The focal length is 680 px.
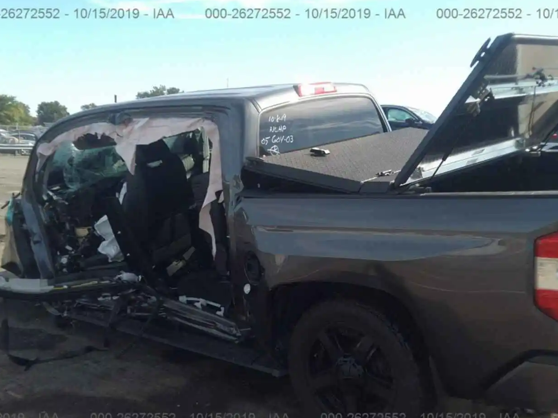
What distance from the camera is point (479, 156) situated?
154 inches

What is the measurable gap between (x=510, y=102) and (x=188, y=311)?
2.34 meters

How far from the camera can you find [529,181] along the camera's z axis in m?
4.75

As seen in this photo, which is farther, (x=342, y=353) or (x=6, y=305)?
(x=6, y=305)

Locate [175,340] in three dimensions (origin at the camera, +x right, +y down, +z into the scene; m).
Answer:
(-0.67, 0.85, 4.37)

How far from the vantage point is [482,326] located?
2.97 m

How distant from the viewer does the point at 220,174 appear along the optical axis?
13.2 feet

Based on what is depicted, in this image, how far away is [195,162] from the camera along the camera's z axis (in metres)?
5.32

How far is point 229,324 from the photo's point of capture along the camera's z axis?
4135mm

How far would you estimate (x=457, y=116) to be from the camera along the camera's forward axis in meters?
3.14

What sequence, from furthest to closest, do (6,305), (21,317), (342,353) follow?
1. (21,317)
2. (6,305)
3. (342,353)

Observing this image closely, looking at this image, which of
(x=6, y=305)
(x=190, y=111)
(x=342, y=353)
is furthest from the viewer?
(x=6, y=305)

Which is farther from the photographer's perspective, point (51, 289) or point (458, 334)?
point (51, 289)

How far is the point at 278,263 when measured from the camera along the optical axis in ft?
11.9

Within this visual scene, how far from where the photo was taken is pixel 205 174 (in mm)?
5086

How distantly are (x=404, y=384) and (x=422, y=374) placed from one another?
10 cm

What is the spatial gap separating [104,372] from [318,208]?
2.29 m

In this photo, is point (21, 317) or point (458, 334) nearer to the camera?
point (458, 334)

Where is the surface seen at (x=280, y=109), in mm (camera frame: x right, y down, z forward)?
(12, -628, 4354)

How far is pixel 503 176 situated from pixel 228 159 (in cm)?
204

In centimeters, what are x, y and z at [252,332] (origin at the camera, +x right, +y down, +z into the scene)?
(-15, 72, 394)

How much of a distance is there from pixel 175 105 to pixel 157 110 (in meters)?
0.16

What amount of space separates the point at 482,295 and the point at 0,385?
11.0ft
